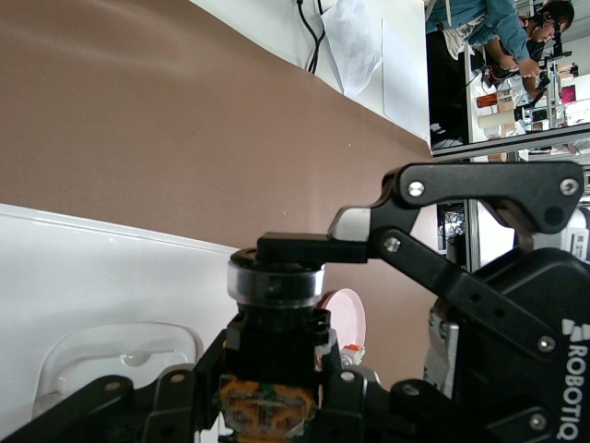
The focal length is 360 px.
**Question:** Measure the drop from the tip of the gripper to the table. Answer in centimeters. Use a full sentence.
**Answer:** The fingertips are 30.8 cm off the table.

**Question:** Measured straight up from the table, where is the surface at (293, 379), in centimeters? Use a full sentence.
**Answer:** Relative to the table, the height of the surface at (293, 379) is 34.4 cm.

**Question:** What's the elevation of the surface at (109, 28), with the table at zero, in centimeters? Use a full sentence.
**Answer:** Relative to the table, the height of the surface at (109, 28) is 0.0 cm.

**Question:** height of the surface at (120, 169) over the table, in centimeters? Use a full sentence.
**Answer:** The surface at (120, 169) is 0.0 cm above the table.

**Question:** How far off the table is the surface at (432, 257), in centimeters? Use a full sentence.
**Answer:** Relative to the table, the height of the surface at (432, 257) is 37.9 cm.

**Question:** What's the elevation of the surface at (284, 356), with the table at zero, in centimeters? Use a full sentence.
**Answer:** The surface at (284, 356) is 34.1 cm above the table.

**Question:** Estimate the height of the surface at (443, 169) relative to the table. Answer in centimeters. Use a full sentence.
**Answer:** Relative to the table, the height of the surface at (443, 169) is 38.2 cm.

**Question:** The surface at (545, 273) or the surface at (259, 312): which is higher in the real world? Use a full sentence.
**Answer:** The one that's higher is the surface at (545, 273).

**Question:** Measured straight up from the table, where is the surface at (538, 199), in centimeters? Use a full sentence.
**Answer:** Relative to the table, the height of the surface at (538, 199) is 41.0 cm.

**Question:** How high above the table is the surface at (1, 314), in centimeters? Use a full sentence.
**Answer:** Measured up from the table, the surface at (1, 314) is at 15.3 cm.

